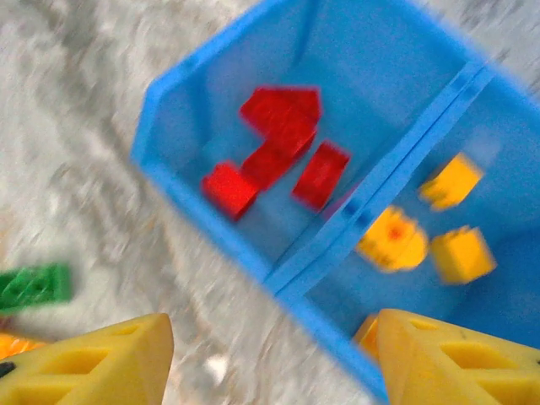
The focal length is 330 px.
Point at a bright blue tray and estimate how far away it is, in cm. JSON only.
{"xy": [371, 93], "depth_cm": 33.9}
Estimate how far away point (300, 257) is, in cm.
20.6
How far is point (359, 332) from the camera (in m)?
0.282
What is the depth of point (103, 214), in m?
0.292
